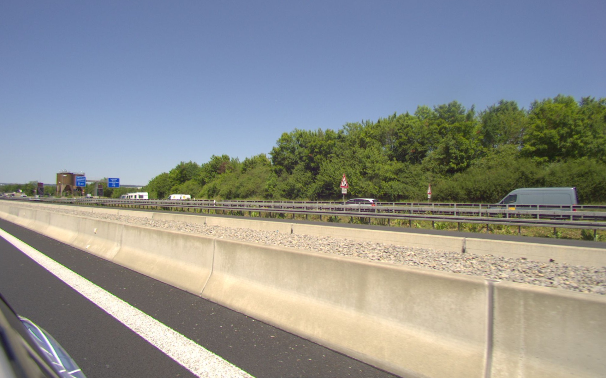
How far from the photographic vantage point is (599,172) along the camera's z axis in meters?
28.3

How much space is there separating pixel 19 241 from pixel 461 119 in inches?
1675

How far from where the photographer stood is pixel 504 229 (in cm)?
1703

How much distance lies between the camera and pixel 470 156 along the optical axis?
37.1m

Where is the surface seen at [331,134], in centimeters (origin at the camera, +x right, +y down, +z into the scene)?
(545, -868, 5217)

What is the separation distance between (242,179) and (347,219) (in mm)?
49886

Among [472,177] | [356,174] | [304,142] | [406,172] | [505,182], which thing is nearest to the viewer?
[505,182]

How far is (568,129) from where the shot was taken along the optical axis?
1242 inches

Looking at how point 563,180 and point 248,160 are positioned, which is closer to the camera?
point 563,180

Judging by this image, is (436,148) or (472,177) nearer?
(472,177)

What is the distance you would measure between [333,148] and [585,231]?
39062mm

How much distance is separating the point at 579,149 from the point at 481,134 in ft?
31.9

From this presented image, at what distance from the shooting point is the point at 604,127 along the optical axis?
106 ft

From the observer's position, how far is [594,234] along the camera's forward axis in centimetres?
1365

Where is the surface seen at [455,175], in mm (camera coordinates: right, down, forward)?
(18874, -1489, 37785)

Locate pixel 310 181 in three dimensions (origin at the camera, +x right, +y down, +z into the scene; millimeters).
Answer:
(2051, -1066, 52200)

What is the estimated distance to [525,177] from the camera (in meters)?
31.7

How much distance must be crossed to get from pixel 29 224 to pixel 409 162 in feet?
132

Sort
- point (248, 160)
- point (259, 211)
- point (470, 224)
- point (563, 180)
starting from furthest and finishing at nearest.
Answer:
point (248, 160) → point (563, 180) → point (259, 211) → point (470, 224)

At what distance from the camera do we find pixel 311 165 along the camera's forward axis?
51.6m

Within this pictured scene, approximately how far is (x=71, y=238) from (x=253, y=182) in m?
56.7

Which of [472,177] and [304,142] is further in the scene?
[304,142]

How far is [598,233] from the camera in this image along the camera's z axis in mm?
13580
